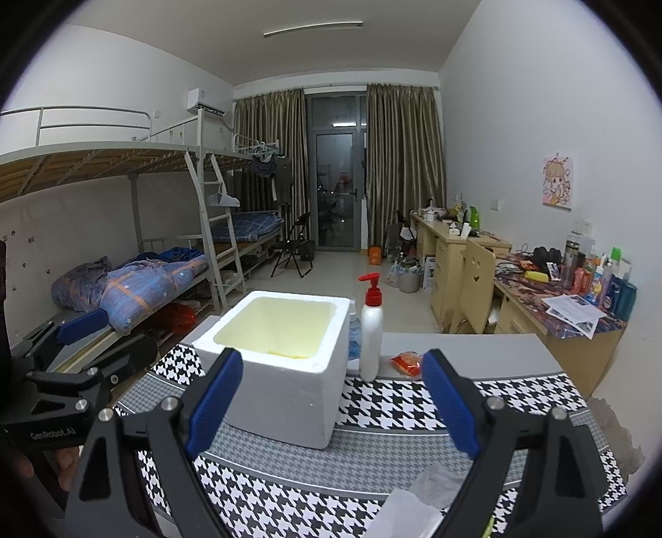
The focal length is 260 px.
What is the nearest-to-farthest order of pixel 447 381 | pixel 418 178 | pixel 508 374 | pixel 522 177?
1. pixel 447 381
2. pixel 508 374
3. pixel 522 177
4. pixel 418 178

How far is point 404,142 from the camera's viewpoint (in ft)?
10.523

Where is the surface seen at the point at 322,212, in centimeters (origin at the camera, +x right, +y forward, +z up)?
(-14.3, 397.6, 111.1)

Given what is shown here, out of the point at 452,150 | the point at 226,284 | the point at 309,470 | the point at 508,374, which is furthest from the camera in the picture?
the point at 452,150

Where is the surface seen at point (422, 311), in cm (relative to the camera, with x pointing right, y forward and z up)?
(83.7, 221.7, -26.9)

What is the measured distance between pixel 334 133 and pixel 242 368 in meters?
4.117

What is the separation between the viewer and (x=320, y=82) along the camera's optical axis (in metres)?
3.039

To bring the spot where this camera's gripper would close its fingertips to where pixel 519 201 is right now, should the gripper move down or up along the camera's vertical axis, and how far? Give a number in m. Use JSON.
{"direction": "up", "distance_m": 0.634}

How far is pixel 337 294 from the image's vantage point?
8.542 feet

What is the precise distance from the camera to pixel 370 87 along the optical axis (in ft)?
9.707

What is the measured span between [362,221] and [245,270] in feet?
6.291

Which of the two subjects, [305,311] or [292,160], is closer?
[305,311]

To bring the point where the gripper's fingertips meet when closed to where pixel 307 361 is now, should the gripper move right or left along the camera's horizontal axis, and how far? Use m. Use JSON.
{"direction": "left", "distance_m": 0.026}

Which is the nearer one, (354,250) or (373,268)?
(373,268)

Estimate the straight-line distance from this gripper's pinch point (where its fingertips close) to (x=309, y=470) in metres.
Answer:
0.258

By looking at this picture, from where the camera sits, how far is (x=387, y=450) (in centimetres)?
29.6

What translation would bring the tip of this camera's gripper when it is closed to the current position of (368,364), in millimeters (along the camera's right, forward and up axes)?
(63, 296, -107)

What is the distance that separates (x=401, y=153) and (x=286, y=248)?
2.161m

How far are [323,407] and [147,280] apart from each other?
140.5 centimetres

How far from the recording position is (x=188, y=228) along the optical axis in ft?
9.393

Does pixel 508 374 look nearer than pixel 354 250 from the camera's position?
Yes

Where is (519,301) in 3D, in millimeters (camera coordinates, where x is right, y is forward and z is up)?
(664, 715, -67)

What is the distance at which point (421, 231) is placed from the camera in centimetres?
271.7

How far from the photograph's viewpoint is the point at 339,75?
116.32 inches

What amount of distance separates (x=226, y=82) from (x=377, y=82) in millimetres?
2466

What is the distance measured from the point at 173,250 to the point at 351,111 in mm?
3250

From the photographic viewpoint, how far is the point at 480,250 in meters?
1.049
